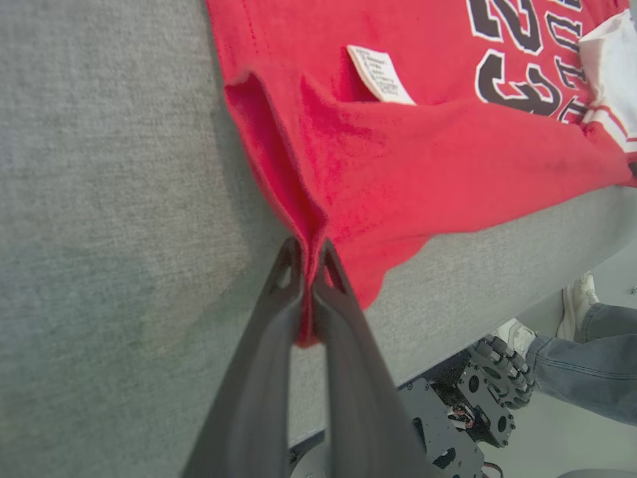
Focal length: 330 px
Between pixel (521, 268) and pixel (132, 411), the one more in the foreground is pixel (132, 411).
The distance between the lens and pixel (95, 428) is 91 mm.
The depth of pixel (457, 333) is 189 mm.
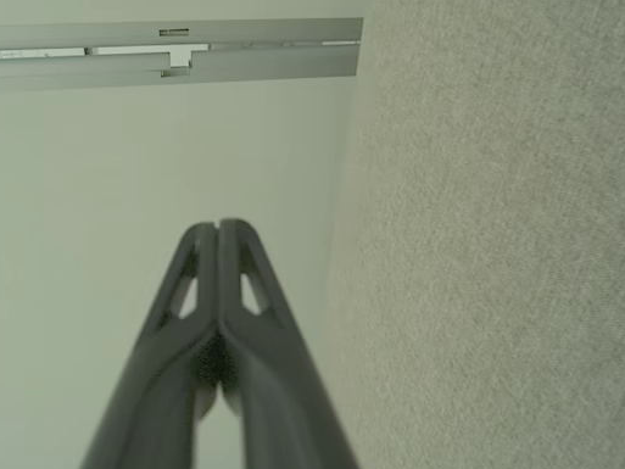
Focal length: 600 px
Between pixel (406, 5) and pixel (518, 210), the one more in the foreground is pixel (518, 210).
The distance between the lens and pixel (389, 306) is 359 mm.
The depth of pixel (414, 34) is 303 mm.
